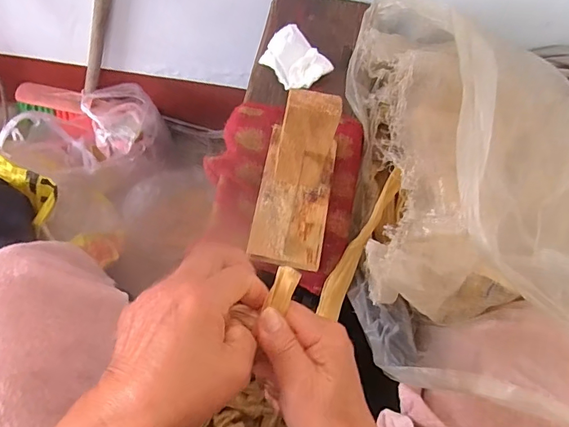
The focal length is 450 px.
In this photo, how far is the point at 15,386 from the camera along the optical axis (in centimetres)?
36.4

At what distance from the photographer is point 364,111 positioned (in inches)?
19.87

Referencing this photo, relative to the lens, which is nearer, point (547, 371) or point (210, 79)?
point (547, 371)

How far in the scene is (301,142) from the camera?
393 millimetres

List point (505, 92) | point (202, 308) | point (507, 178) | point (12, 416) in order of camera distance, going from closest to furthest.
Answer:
point (202, 308) < point (12, 416) < point (507, 178) < point (505, 92)

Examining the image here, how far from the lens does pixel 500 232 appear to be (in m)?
0.380

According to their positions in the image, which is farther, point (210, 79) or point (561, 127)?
point (210, 79)

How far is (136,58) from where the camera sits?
772mm

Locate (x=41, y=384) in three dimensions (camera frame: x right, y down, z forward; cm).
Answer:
(-20.3, 14.3, 37.3)

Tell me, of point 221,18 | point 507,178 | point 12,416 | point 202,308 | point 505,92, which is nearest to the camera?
point 202,308

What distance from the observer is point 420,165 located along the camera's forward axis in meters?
0.410

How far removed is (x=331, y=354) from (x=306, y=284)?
19.8cm

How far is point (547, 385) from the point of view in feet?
1.243

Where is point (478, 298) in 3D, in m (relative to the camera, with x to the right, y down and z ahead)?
(0.196, 0.086, 0.453)

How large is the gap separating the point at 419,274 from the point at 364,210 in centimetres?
12.9

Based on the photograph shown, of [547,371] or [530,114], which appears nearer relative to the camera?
[547,371]

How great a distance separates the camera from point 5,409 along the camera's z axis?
0.358 meters

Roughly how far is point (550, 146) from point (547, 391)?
0.731 feet

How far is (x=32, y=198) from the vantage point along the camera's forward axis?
795 mm

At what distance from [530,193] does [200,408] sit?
334mm

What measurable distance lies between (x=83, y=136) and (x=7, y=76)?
17.8 centimetres

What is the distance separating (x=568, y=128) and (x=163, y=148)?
0.617 metres

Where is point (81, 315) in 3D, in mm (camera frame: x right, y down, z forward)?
(-187, 94, 411)
